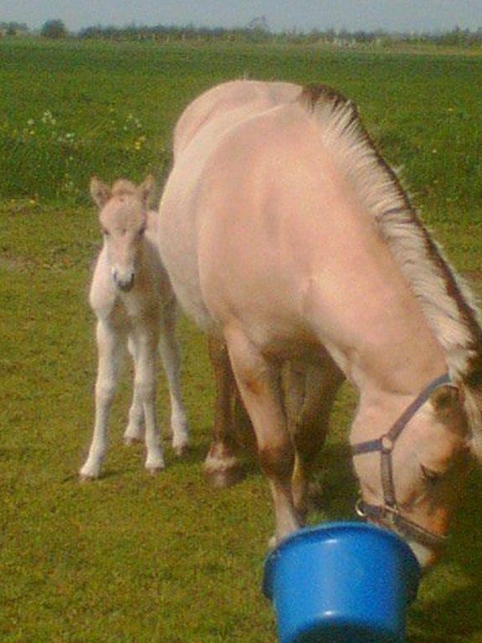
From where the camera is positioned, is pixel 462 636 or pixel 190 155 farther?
pixel 190 155

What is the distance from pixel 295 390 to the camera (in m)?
5.58

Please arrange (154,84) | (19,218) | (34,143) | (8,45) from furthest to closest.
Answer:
(8,45) > (154,84) > (34,143) > (19,218)

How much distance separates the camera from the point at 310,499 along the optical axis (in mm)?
5653

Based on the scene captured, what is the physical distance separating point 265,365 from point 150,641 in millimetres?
1170

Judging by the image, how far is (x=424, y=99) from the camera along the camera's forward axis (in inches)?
1016

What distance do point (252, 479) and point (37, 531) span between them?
127cm

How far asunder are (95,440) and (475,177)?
393 inches

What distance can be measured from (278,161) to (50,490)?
2.32 metres

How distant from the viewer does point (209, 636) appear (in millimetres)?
4399

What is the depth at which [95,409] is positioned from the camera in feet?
22.9

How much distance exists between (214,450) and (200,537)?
81cm

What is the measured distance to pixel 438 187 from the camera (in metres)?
14.7

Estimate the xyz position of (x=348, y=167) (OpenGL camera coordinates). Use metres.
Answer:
(0.40, 0.57, -4.14)

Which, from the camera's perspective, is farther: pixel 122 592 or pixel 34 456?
pixel 34 456

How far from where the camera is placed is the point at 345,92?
1015 inches

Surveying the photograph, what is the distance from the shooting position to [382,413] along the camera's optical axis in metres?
3.81

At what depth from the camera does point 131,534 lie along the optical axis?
17.5 ft

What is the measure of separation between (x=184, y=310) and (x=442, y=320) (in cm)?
242

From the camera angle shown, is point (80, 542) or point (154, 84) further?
point (154, 84)

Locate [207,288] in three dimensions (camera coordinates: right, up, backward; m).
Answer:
(-0.14, 0.14, -4.79)

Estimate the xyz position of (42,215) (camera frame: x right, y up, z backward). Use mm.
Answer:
(-2447, 1304, -13906)

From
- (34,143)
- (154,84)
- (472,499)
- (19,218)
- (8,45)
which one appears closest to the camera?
(472,499)
